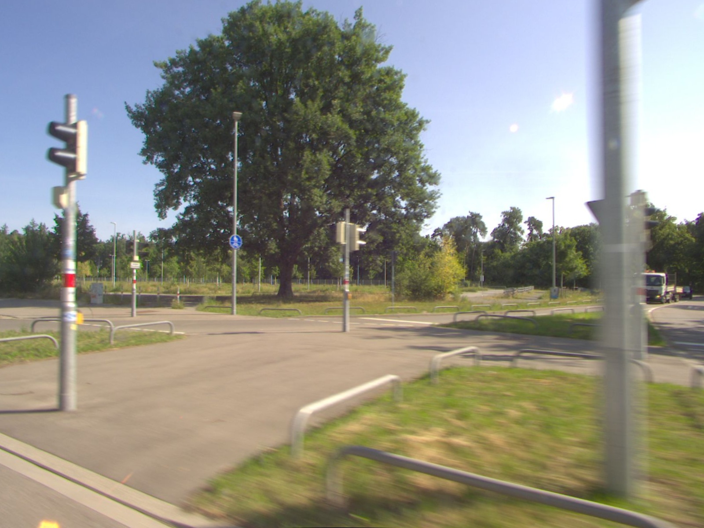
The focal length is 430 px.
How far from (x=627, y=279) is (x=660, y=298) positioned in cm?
4216

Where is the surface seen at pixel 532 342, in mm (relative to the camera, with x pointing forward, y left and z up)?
(11465, -4738, -2000)

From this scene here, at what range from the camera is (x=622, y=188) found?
9.20ft

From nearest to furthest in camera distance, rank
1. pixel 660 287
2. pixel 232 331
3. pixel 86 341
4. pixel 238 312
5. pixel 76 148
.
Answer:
pixel 76 148 < pixel 86 341 < pixel 232 331 < pixel 238 312 < pixel 660 287

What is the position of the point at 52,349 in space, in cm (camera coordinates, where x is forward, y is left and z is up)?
(832, 592, -162)

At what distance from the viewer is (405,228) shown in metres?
33.9

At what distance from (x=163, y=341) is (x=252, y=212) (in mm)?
13931

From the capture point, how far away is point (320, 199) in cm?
2433

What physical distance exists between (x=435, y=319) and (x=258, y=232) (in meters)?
10.9

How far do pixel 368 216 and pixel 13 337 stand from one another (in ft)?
65.5

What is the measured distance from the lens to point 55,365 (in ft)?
23.6

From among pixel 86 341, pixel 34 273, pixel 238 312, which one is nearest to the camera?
pixel 86 341

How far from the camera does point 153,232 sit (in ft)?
104

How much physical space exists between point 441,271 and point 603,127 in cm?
2939

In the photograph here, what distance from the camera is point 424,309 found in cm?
2338

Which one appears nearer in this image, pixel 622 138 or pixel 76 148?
pixel 622 138

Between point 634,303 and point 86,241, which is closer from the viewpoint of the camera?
point 634,303

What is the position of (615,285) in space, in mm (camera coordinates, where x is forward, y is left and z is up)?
(2844, -1700, -132)

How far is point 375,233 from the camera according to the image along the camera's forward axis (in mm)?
28697

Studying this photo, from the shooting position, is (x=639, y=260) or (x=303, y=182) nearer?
(x=639, y=260)

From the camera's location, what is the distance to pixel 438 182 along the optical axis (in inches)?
1311

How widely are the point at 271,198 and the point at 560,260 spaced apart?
30867mm

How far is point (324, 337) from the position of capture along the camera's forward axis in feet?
37.2
